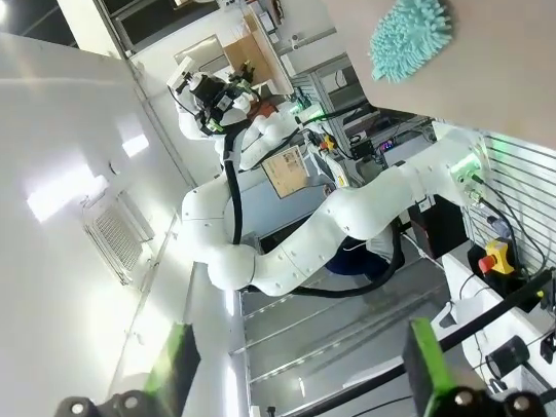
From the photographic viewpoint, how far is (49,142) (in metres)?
2.170

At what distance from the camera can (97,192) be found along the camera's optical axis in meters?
2.525

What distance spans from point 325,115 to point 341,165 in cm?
38.6

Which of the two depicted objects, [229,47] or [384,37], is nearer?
[384,37]

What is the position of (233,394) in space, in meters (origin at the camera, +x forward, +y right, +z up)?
(2.962, -0.404, -1.635)

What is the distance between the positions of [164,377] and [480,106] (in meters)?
0.576

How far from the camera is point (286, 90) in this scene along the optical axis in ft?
7.528

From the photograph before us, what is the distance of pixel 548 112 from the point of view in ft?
1.184

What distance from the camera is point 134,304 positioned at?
2269 mm

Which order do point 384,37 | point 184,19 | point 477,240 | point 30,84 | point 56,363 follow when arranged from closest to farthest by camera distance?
point 384,37 → point 477,240 → point 56,363 → point 30,84 → point 184,19

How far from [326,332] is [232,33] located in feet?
16.777

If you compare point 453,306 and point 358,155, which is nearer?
point 453,306

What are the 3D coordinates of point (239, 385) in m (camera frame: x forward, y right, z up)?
(3.171, -0.368, -1.646)

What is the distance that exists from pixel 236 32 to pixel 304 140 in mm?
4114

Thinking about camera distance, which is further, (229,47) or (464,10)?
(229,47)

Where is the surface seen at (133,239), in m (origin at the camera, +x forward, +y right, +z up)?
(2.695, -1.115, -0.232)

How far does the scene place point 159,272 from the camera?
9.370 feet

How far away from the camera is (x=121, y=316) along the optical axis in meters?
2.075

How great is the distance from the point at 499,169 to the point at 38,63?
10.404ft

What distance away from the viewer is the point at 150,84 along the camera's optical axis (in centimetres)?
540.3

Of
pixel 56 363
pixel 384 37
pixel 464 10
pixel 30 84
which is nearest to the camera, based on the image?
pixel 464 10

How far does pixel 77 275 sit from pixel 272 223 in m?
4.633

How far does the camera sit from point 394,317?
3978 mm
